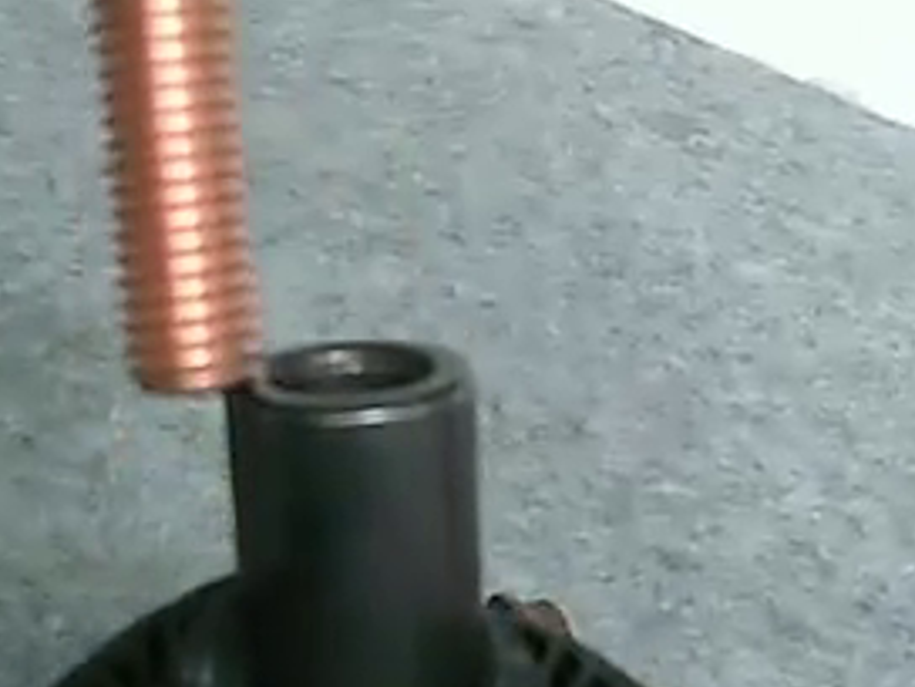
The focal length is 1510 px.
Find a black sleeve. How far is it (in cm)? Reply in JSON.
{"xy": [348, 577], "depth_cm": 11.1}
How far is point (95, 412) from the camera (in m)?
0.310
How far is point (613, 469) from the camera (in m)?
0.320
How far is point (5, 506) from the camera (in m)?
0.285
